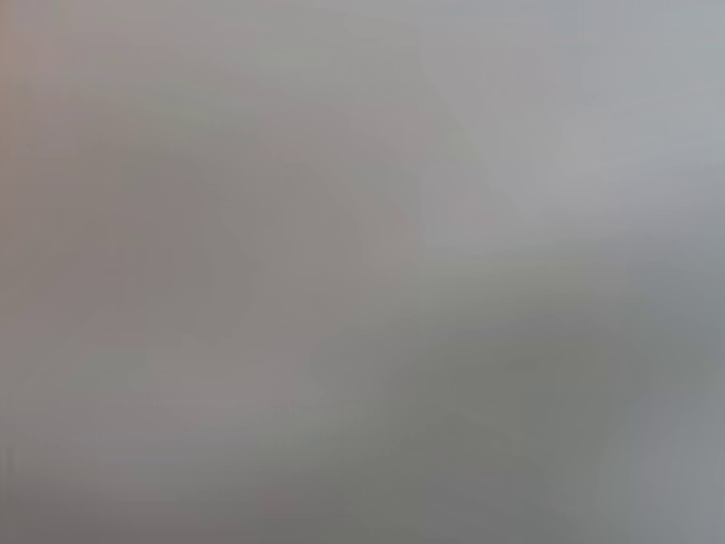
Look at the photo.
**Question:** How far from the camera would you say the point at x=519, y=487 is?
**Answer:** ~38.7 centimeters.

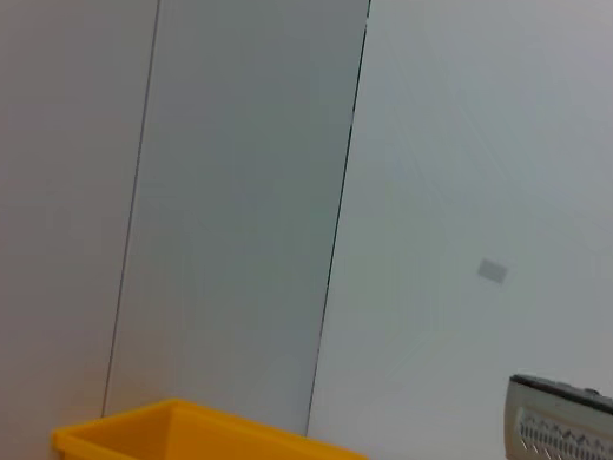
**Question:** How far from the camera would you say the point at x=406, y=240 is?
**Answer:** ~90.7 centimeters.

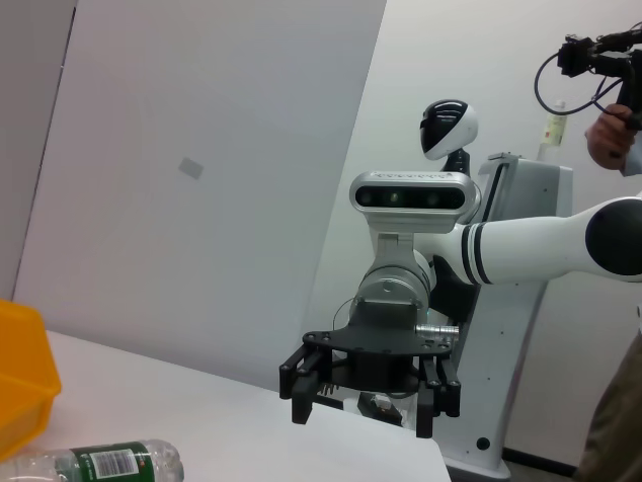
**Question:** How far from the camera would you say the point at x=46, y=146 is?
**Answer:** ~86.9 centimeters.

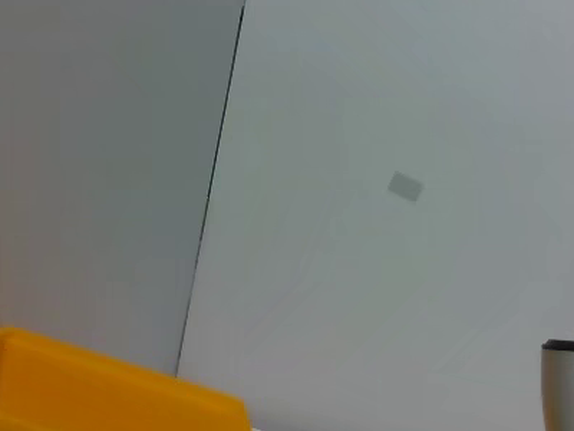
**Question:** How far from the camera would you say the point at x=500, y=52 is?
**Answer:** ~85.0 centimeters.

